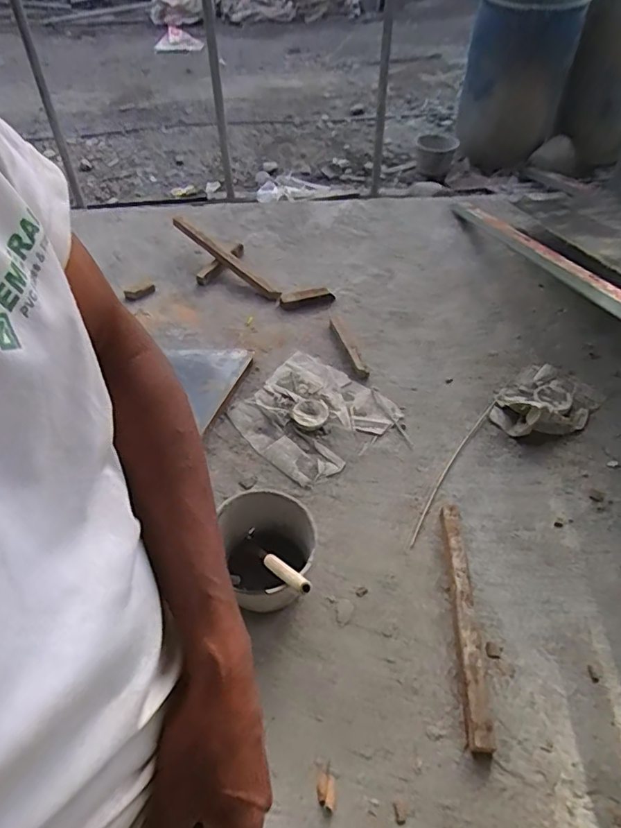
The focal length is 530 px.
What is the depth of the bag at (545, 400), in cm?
178.9
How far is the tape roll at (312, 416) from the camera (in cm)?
173.9
